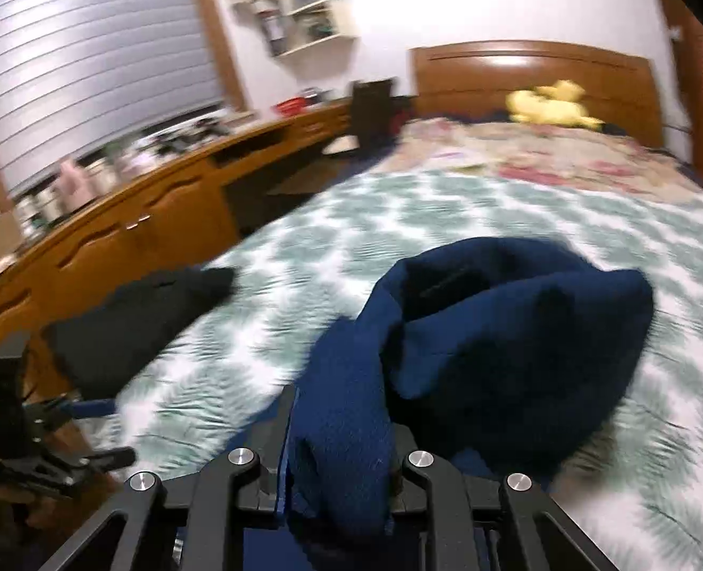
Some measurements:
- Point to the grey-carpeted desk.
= Not in view
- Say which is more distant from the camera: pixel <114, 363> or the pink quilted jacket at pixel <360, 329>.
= Pink quilted jacket not visible
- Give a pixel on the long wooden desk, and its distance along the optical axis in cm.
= <124, 234>, 92 cm
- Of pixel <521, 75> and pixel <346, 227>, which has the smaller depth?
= pixel <346, 227>
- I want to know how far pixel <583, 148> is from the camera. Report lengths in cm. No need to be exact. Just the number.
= 103
